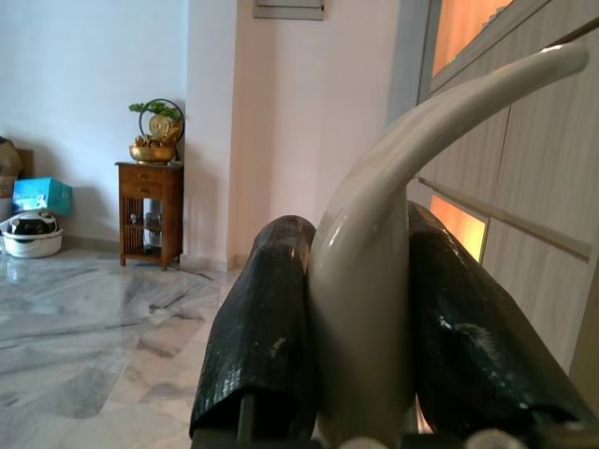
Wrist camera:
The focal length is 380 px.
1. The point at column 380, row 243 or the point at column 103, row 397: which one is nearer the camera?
point at column 380, row 243
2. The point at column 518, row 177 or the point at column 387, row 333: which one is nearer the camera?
point at column 387, row 333
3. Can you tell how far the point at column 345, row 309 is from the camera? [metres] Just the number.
0.065
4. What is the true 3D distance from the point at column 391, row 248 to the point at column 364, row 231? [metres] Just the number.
0.006
